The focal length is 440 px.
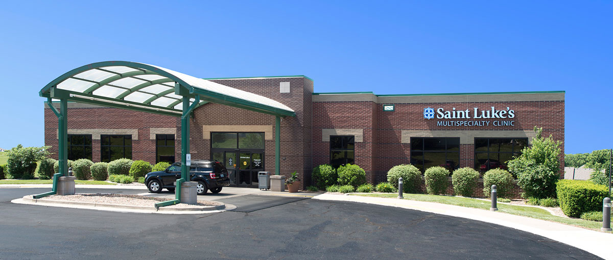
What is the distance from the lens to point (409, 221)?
12.8m

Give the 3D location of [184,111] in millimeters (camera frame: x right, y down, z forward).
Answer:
(-4158, -625, 14875)

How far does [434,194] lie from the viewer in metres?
21.3

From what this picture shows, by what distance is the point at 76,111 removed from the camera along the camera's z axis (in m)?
30.0

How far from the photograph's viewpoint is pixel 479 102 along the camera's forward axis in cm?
2195

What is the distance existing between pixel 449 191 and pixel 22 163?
2664 cm

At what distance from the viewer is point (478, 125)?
22.0m

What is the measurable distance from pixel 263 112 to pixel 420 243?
1294 centimetres

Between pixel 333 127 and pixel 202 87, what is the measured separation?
366 inches

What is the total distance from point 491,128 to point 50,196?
1976 cm

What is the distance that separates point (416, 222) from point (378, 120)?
11288 mm

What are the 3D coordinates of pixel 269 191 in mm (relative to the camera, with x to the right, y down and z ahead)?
(-1775, 3004, 21266)

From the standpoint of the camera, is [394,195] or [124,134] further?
[124,134]

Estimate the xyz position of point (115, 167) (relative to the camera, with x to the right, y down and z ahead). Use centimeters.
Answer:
(-1169, 228, 2681)

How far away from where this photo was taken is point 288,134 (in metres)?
22.5

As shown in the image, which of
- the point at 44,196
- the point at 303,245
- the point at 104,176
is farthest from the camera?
the point at 104,176

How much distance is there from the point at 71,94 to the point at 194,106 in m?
6.43

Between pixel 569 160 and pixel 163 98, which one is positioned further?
pixel 569 160

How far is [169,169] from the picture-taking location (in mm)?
19594

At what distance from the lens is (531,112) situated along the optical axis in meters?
21.3

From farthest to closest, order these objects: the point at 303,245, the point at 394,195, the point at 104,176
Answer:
1. the point at 104,176
2. the point at 394,195
3. the point at 303,245

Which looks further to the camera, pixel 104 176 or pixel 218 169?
pixel 104 176

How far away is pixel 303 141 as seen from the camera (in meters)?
22.3
